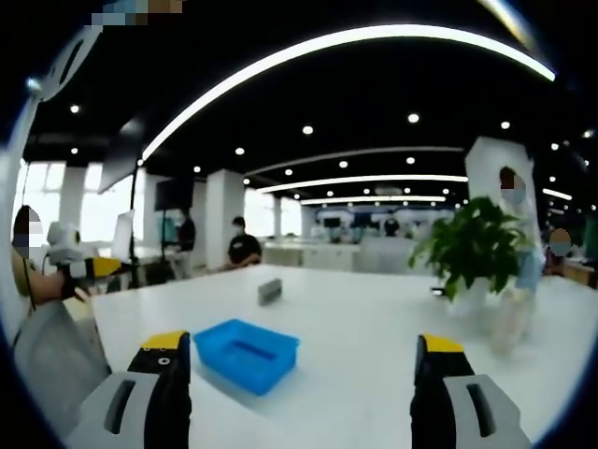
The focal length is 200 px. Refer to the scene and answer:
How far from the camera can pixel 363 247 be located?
1686 millimetres

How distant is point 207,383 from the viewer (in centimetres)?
23.0

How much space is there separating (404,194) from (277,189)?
11.329ft

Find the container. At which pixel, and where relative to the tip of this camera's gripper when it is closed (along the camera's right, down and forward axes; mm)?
(245, 351), offset (-117, 163, 215)

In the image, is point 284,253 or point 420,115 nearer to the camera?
point 420,115

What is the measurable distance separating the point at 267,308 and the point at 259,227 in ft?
16.217

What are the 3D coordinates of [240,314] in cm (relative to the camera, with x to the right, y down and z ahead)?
(-18.0, 22.2, 53.4)

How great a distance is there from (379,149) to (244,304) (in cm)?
374.0

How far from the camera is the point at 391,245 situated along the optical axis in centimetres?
156.1

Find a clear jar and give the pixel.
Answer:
(509, 318)

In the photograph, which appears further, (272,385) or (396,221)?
(396,221)

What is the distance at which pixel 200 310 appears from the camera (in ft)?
1.749

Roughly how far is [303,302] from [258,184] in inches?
201.65

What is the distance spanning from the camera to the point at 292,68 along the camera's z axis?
1.589 m

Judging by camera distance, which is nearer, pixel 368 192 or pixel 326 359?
pixel 326 359

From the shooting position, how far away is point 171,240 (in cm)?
162.7

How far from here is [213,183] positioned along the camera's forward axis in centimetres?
399.1

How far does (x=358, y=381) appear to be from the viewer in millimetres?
252

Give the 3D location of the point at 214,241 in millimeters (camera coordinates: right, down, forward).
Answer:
(-1897, 57, 4016)
